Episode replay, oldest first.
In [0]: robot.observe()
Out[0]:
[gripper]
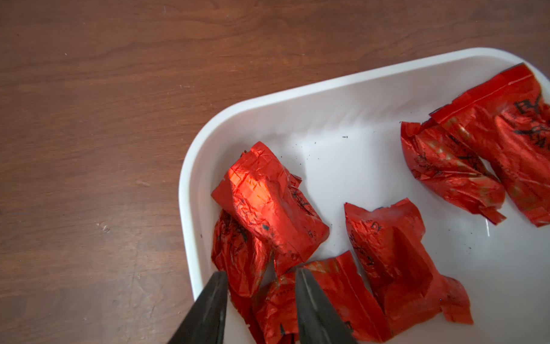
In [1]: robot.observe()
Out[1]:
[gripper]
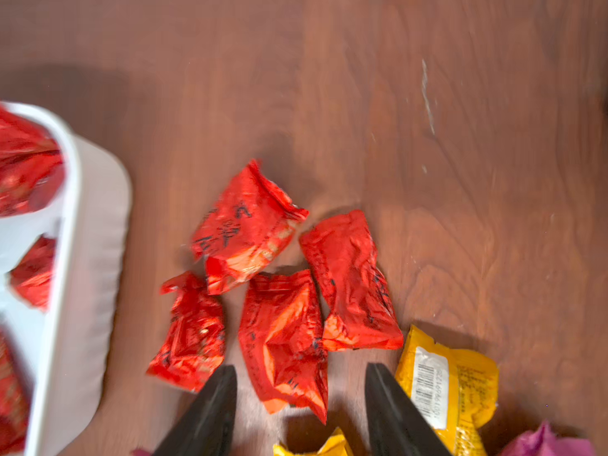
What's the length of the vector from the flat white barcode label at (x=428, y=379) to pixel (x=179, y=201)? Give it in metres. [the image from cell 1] Around 0.214m.
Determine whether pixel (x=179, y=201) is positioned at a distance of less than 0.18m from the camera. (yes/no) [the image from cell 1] No.
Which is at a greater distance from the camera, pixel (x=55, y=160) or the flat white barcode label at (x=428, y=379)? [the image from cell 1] Pixel (x=55, y=160).
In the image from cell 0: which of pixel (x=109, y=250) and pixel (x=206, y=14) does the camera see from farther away Pixel (x=206, y=14).
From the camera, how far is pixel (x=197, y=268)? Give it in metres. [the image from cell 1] Around 0.223m.
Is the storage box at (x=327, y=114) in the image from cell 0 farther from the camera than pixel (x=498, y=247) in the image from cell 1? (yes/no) No.
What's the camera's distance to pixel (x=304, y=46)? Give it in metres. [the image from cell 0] Around 0.192m.
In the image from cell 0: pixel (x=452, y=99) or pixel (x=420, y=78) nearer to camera Pixel (x=420, y=78).
